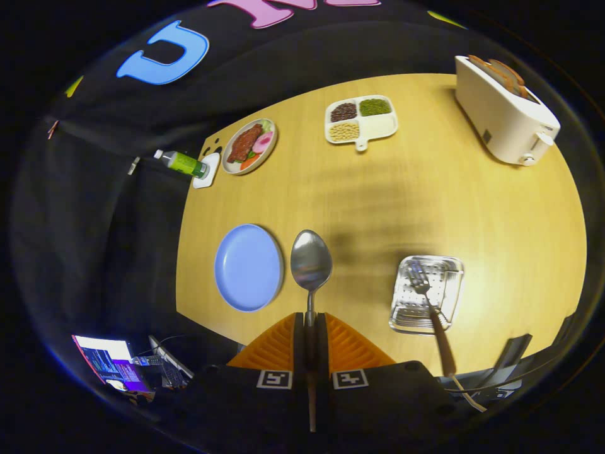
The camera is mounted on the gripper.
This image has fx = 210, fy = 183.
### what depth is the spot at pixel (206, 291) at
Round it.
about 20 in

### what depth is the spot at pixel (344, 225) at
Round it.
about 14 in

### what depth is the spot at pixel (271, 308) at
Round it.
about 15 in

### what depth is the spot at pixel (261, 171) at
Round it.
about 20 in

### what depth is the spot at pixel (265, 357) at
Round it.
about 3 in

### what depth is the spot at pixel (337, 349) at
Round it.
about 3 in

